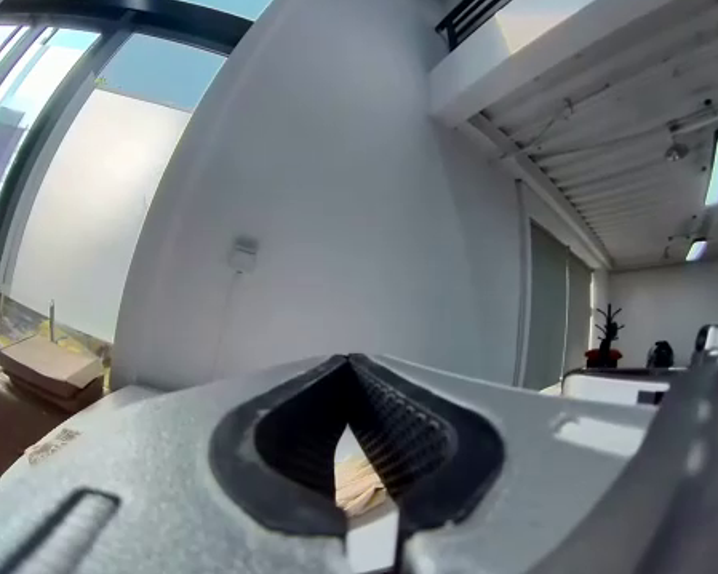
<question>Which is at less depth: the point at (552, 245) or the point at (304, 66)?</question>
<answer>point at (304, 66)</answer>
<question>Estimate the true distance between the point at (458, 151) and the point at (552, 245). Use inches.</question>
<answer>89.8</answer>
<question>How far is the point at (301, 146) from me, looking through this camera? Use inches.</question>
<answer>35.0</answer>
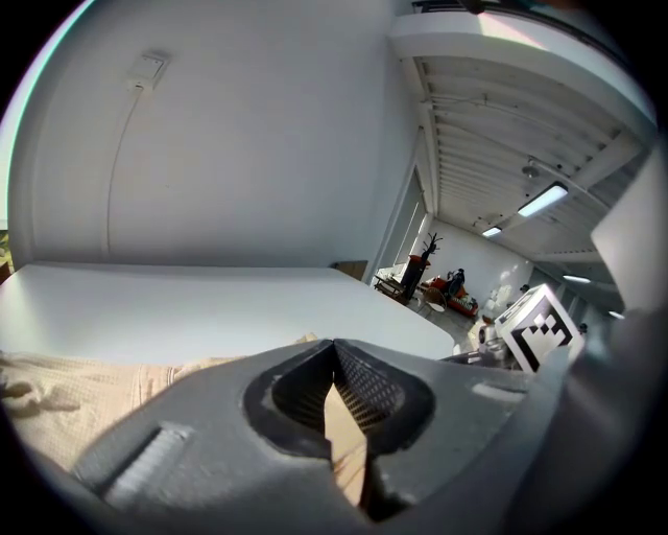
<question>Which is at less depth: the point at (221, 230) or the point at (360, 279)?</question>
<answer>point at (221, 230)</answer>
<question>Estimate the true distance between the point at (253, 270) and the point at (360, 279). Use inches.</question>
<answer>48.4</answer>
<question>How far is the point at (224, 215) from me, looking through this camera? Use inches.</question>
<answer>17.6</answer>
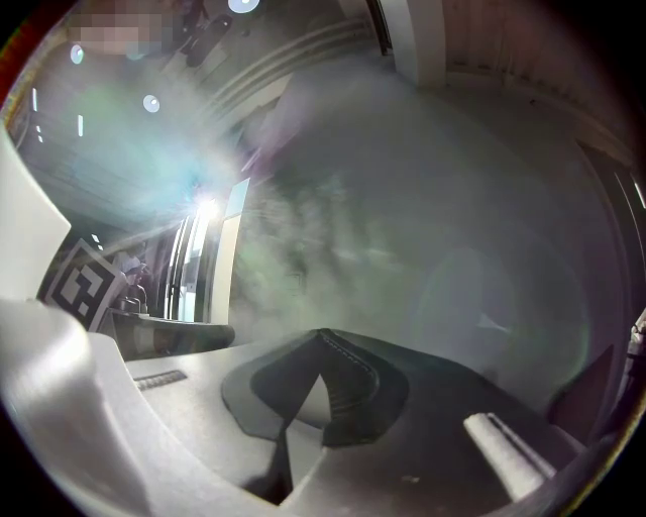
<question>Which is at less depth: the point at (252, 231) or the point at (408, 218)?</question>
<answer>point at (408, 218)</answer>
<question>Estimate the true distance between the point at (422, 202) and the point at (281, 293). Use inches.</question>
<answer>24.5</answer>
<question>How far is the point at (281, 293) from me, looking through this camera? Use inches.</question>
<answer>23.3</answer>
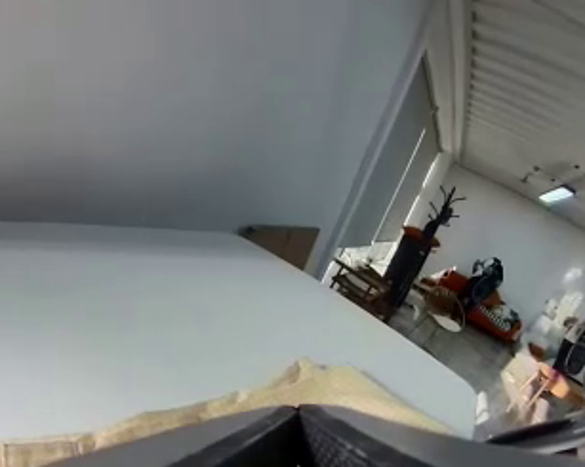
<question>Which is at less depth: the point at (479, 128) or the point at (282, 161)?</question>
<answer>point at (282, 161)</answer>
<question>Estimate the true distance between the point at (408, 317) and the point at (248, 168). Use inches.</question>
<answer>155.9</answer>
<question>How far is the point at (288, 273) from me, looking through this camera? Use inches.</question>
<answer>22.5</answer>
